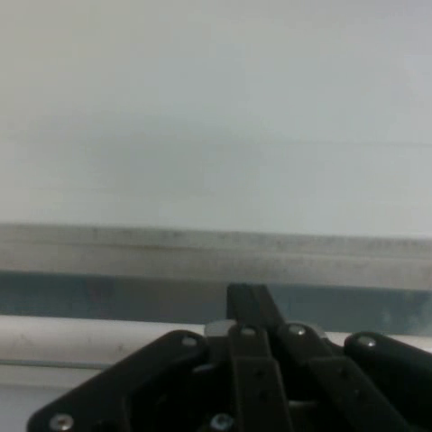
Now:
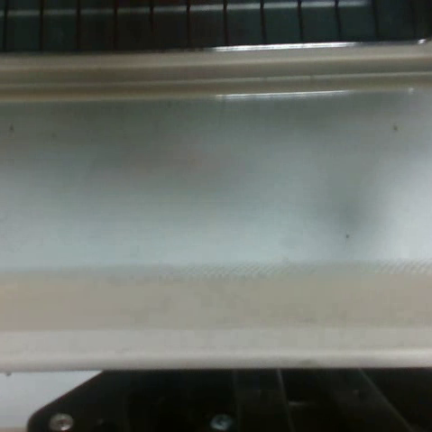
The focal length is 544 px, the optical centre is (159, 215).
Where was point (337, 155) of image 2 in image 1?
out of view
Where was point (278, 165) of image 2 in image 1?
out of view
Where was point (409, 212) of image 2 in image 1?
out of view
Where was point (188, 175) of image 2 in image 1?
out of view
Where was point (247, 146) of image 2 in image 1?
out of view
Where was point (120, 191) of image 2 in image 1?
out of view
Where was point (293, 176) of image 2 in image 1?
out of view
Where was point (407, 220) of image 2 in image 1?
out of view
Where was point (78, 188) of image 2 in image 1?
out of view
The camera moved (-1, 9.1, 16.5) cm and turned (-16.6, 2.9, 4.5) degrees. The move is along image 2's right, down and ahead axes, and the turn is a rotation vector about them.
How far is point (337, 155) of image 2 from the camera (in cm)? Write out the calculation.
In image 1: out of view, so can't triangulate
Depth by eye ≈ 36.0 cm
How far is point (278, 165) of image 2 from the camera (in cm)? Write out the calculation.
In image 1: out of view, so can't triangulate
Depth by eye ≈ 35.9 cm
